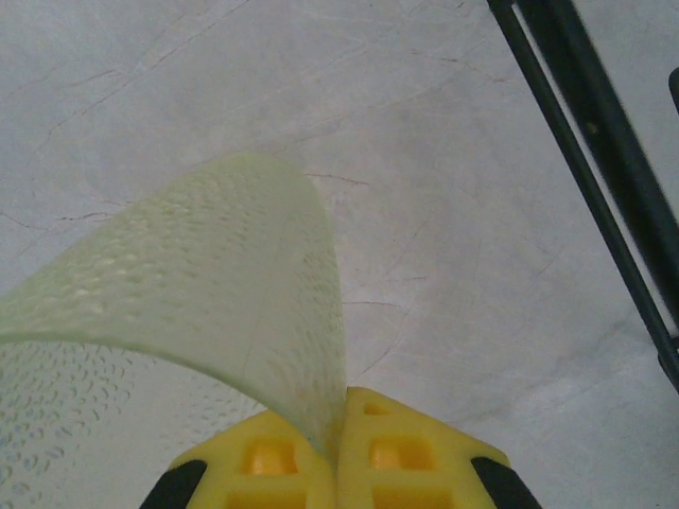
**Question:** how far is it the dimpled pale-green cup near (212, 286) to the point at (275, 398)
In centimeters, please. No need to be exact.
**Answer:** roughly 2cm

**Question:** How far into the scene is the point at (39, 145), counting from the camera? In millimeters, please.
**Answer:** Somewhere near 194mm.

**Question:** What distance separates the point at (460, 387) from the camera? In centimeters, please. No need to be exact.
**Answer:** 19cm.

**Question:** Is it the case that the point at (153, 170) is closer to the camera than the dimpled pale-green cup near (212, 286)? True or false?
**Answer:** false

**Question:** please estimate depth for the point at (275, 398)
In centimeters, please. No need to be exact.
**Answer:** 6cm from the camera.

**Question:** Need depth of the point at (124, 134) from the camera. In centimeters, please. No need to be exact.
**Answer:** Looks like 18cm.

